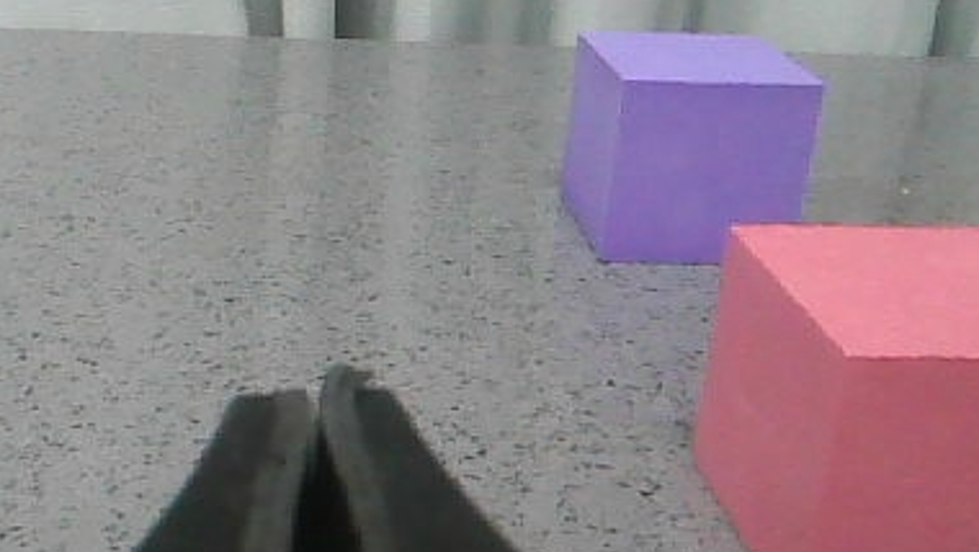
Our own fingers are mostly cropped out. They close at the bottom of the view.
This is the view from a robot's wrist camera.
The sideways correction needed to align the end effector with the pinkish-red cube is 0.110 metres right.
